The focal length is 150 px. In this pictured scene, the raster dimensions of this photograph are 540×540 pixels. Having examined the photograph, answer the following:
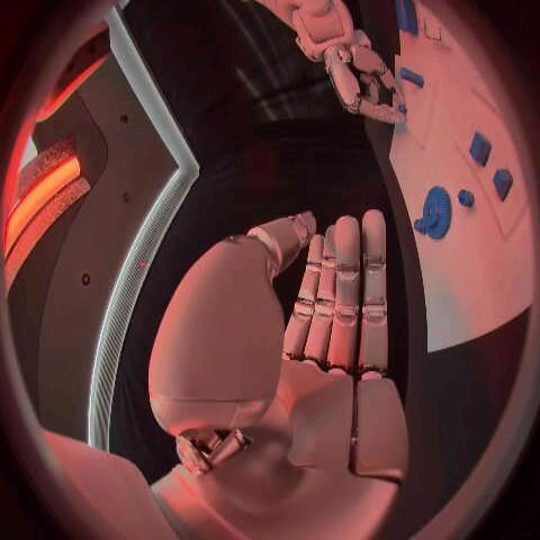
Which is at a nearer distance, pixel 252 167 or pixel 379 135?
pixel 379 135

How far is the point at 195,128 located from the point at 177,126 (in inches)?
10.42

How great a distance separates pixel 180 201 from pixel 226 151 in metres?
0.592

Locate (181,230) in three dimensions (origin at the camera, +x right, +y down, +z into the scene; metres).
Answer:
(-0.741, -0.260, 1.099)

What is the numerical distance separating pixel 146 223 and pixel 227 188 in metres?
0.836

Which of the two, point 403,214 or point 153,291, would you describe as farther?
point 153,291

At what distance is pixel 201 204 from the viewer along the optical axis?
1.094 meters

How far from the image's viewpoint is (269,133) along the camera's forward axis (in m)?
0.976

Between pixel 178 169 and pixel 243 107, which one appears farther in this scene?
pixel 178 169

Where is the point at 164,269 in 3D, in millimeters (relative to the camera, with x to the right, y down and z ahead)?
(-855, -1, 1032)

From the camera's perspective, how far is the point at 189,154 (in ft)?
4.147

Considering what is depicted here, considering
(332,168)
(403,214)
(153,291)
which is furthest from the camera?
(153,291)

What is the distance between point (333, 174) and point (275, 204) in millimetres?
345

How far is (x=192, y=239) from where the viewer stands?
0.991 meters

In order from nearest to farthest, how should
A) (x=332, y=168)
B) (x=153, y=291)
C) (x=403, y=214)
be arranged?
(x=403, y=214), (x=332, y=168), (x=153, y=291)

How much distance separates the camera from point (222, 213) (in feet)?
3.110

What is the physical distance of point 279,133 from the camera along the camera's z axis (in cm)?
95.2

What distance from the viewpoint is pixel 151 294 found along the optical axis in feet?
3.345

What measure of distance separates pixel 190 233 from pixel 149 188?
0.670 m

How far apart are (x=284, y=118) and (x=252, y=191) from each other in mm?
501

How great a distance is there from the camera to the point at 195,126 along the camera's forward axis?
42.65 inches

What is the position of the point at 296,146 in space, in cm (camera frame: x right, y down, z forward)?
(16.3, -66.9, 90.0)

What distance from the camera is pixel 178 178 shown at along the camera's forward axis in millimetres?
1225
